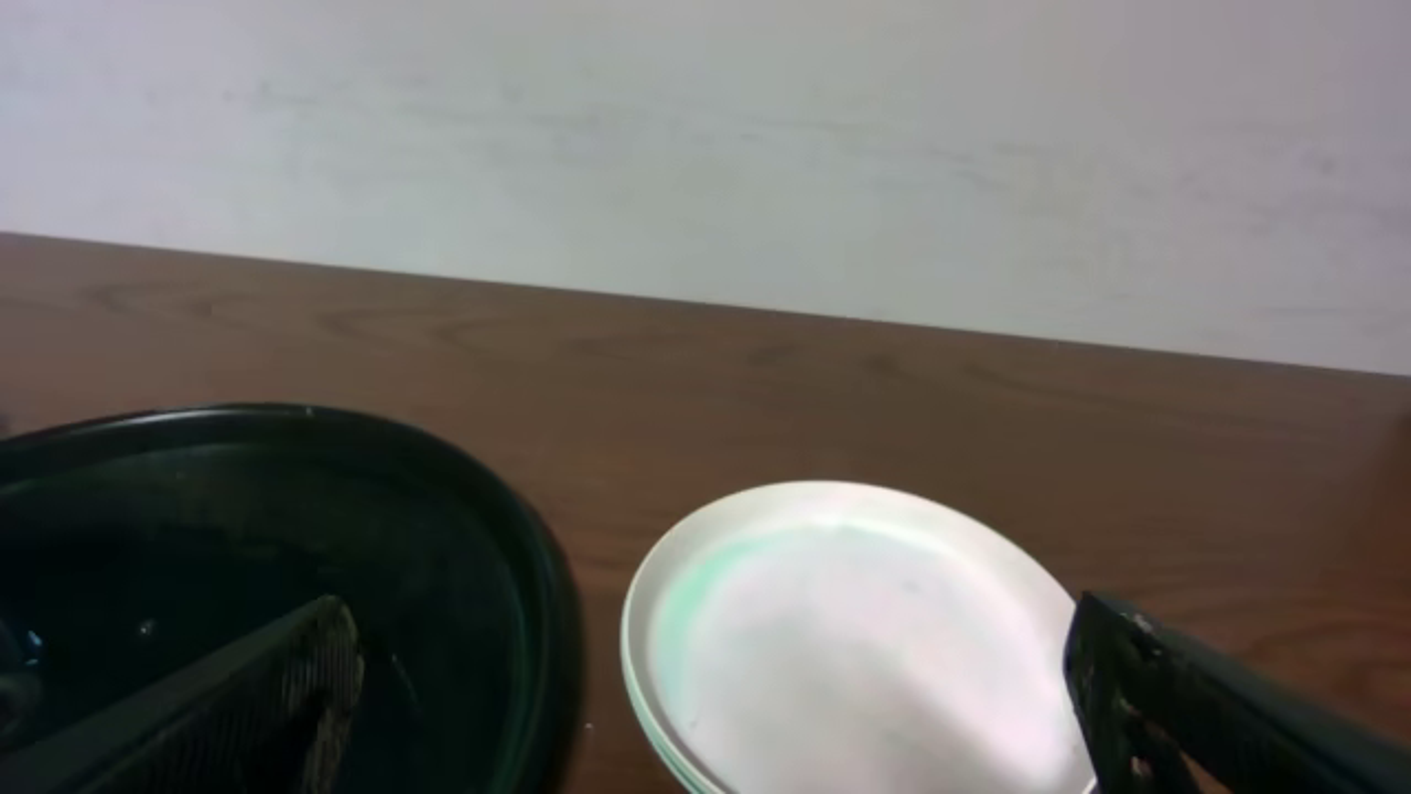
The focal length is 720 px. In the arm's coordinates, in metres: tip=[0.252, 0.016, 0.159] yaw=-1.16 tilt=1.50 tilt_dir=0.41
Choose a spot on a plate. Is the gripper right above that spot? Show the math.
Plate: pixel (845, 627)
Going straight down, the gripper lands: below the image
Offset right in the image ≈ 0.069 m
Offset up in the image ≈ 0.158 m
Image right, in the arm's axes = (cos(yaw), sin(yaw)) = (cos(-1.16), sin(-1.16)) = (0.399, -0.917)
Image up, in the arm's axes = (-sin(yaw), cos(yaw)) = (0.917, 0.399)
Move = offset right * image right + offset up * image up = 0.069 * (0.399, -0.917) + 0.158 * (0.917, 0.399) = (0.172, 0.000) m
Goal = tip + move = (0.252, 0.016) + (0.172, 0.000) = (0.424, 0.016) m
Distance to move = sqrt(0.172^2 + 0.000^2) = 0.172 m
Lined up (within 0.02 m)? 0.172 >= 0.02, so no
